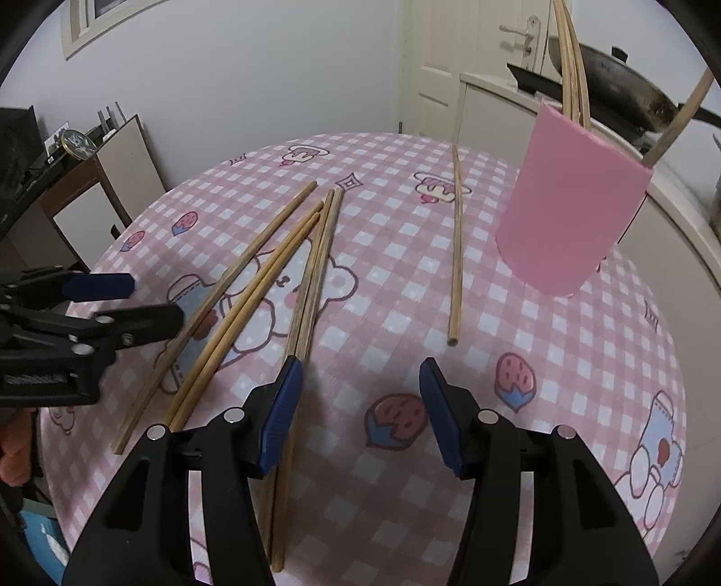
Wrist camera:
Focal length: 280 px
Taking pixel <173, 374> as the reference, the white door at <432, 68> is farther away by 839 mm.
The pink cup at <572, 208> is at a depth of 110 mm.
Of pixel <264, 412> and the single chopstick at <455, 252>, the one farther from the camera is the single chopstick at <455, 252>.
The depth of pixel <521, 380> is 125 mm.
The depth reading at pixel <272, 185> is 235 mm.
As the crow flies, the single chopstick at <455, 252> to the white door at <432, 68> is 1337 mm.
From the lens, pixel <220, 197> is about 230 mm away.
